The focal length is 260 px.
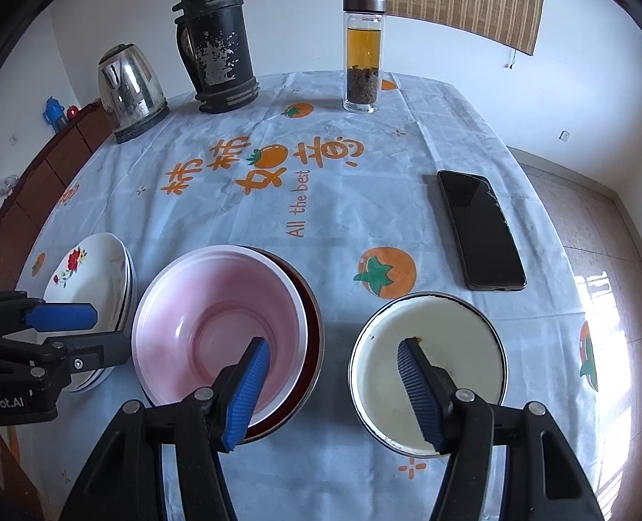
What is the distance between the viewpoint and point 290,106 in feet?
1.37

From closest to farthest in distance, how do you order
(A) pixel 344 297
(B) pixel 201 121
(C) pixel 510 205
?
(A) pixel 344 297, (C) pixel 510 205, (B) pixel 201 121

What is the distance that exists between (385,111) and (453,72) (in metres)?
1.47

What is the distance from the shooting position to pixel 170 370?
0.480ft

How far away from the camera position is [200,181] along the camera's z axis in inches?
12.29

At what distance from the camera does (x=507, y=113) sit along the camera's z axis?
133.0 centimetres

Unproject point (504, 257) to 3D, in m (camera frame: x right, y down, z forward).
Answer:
(0.185, -0.005, 0.218)

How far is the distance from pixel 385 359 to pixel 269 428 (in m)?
0.10

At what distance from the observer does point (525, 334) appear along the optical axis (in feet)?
0.59

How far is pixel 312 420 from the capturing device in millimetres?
162

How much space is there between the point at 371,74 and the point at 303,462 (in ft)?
1.61

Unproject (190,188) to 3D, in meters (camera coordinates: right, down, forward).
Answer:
(-0.171, -0.096, 0.306)

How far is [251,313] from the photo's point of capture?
0.632ft

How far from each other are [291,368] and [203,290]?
9.3cm

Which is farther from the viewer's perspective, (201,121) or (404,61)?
(404,61)

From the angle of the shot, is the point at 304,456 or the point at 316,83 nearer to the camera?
the point at 304,456

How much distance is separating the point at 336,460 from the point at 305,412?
0.141 feet

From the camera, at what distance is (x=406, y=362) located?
0.339ft

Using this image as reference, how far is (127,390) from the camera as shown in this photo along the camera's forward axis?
170 mm

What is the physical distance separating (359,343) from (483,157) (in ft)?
1.14

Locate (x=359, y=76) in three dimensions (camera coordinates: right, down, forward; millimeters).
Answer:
(58, -298, 345)

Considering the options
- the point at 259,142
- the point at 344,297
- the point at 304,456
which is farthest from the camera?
the point at 259,142

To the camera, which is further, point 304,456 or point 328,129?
point 328,129
